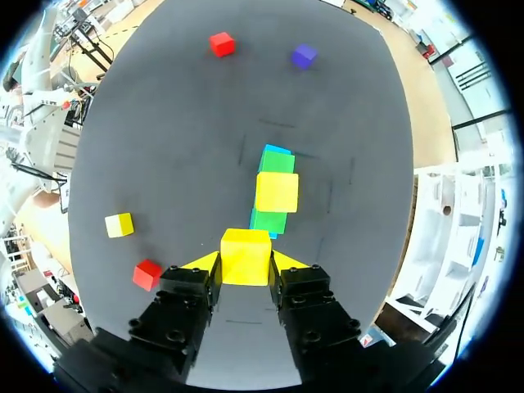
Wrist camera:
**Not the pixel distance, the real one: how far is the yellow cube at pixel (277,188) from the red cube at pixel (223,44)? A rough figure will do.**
24 cm

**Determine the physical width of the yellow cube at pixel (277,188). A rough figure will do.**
3 cm

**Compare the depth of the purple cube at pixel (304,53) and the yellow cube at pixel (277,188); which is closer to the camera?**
the yellow cube

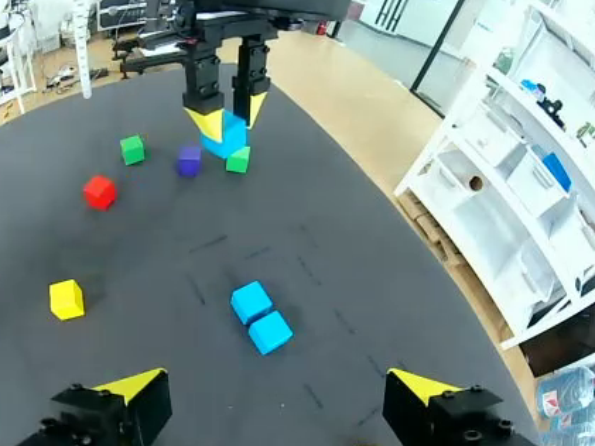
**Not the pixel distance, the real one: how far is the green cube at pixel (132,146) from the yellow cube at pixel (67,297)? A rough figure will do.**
24 cm

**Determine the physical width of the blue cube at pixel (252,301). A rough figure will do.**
4 cm

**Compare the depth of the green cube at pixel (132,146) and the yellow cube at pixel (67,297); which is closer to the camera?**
the yellow cube

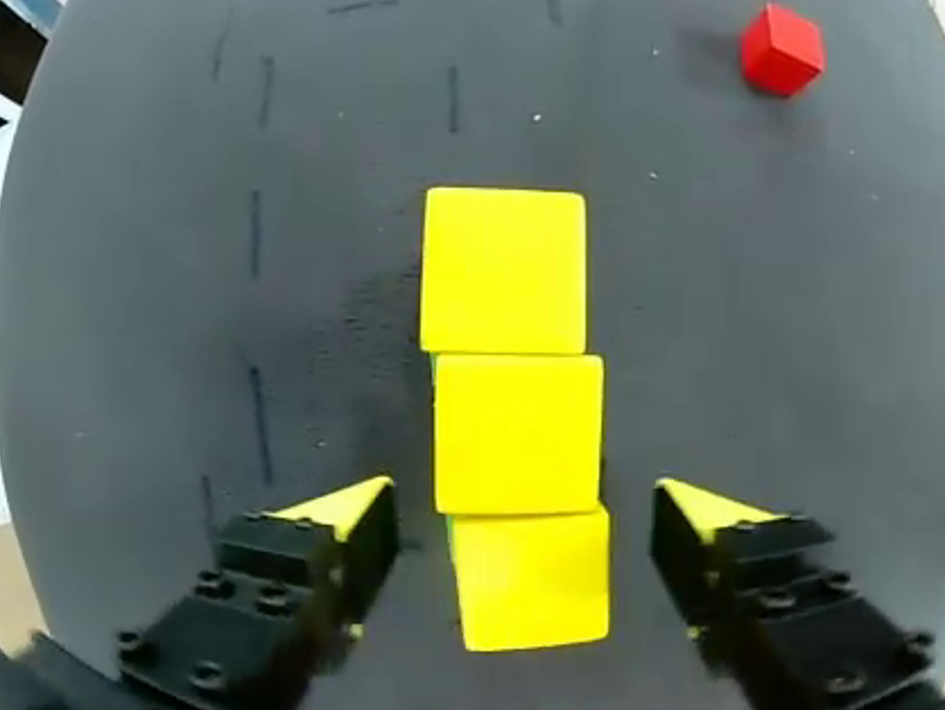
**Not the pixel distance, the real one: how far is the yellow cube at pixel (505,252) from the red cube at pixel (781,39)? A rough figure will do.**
18 cm

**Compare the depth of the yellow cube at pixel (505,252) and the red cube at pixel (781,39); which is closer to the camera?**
the yellow cube

